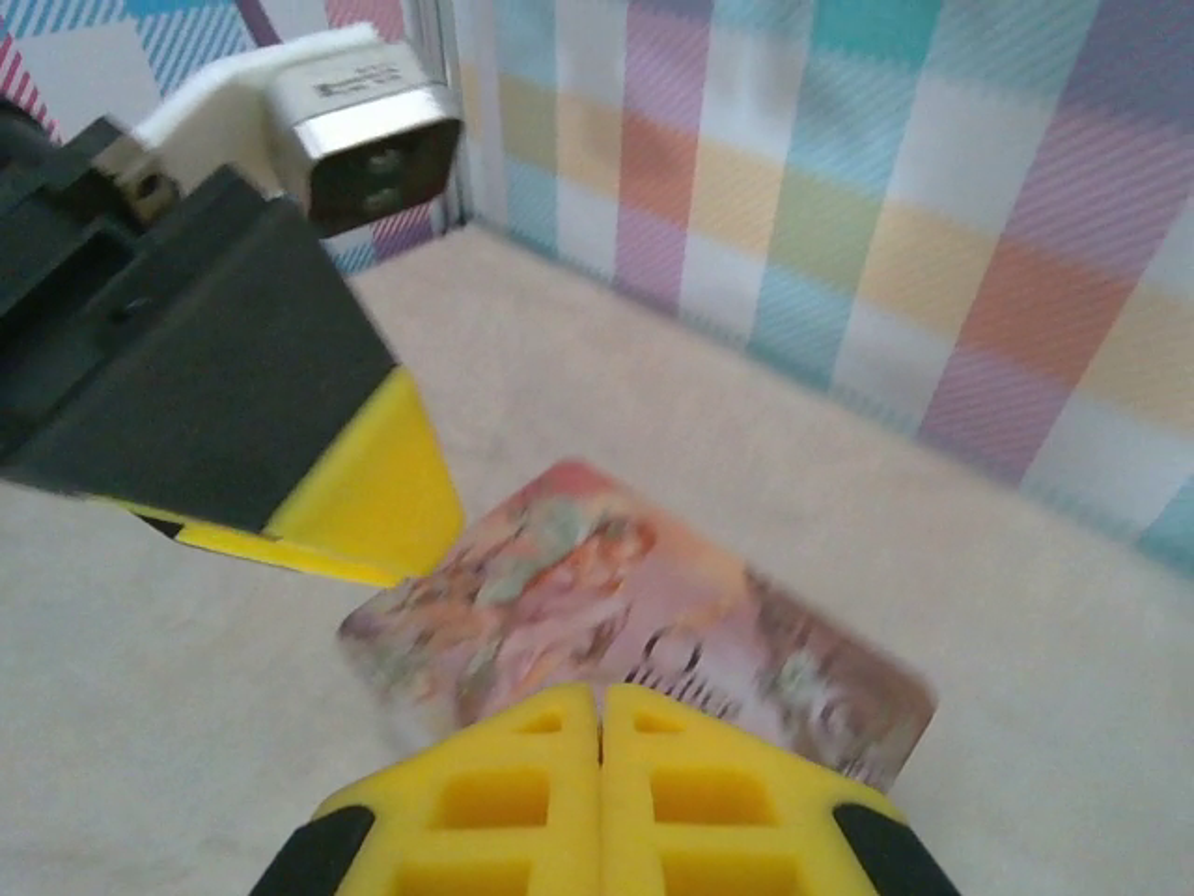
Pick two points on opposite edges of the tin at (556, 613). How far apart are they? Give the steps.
Actual size ≈ 24.7 cm
Edges: (368, 600), (854, 634)
Apparent size = √((854 - 368)² + (634 - 600)²) = 487 px
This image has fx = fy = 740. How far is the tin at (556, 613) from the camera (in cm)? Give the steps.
Depth = focal length × actual size / apparent size = 740 × 24.7 / 487 = 37.5 cm
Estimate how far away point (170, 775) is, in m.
0.396
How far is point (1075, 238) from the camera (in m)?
0.476
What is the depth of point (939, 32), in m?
0.472
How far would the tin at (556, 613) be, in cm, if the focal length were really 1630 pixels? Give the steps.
Depth = focal length × actual size / apparent size = 1630 × 24.7 / 487 = 82.7 cm
